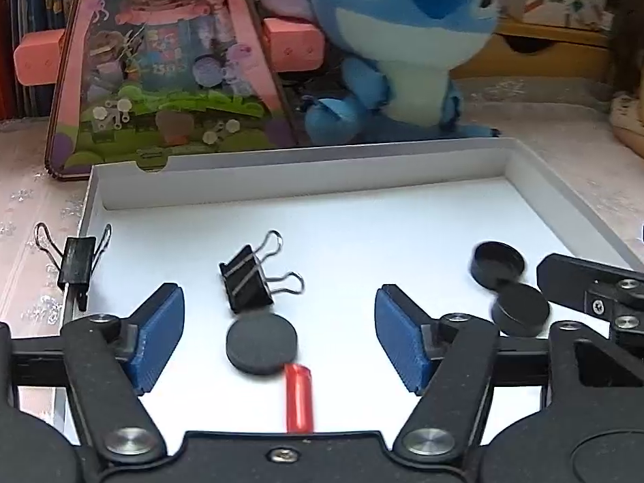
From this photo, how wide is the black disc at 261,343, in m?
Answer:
0.032 meters
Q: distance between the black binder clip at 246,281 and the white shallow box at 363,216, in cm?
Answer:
10.1 centimeters
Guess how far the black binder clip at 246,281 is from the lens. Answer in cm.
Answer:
25.1 centimeters
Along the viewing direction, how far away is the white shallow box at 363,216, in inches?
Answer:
12.6 inches
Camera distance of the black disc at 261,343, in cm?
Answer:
22.2 centimeters
